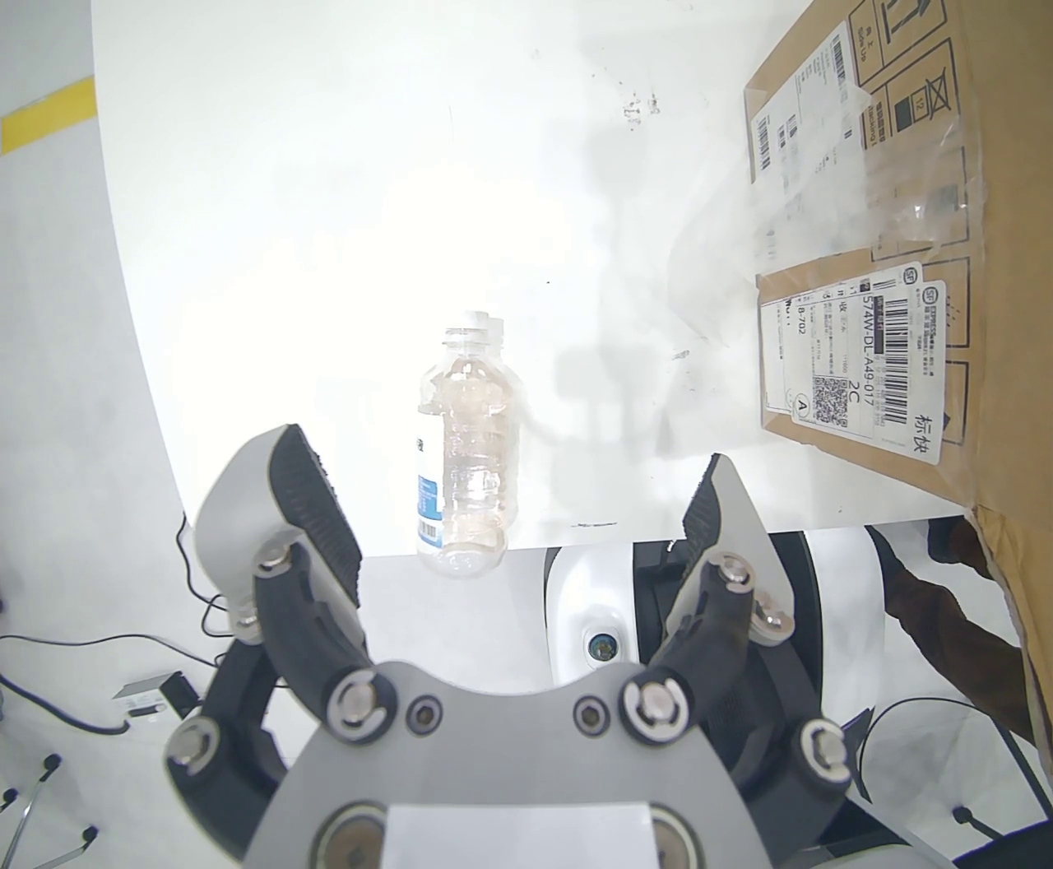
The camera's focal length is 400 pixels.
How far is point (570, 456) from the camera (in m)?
0.308
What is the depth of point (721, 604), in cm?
8.0
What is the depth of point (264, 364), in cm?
31.1
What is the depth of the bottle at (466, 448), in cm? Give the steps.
Real size ≈ 18.9 cm
Edges: (466, 312), (466, 576)
Size in pixels = 576 - 312 = 264 px
Distance from the camera = focal length * real size / size in pixels = 400 * 18.9 / 264 = 28.6 cm
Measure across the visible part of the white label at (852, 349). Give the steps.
Real size ≈ 8.2 cm
Edges: (851, 438), (854, 279)
Size in pixels = sqrt((854 - 851)^2 + (438 - 279)^2) = 159 px
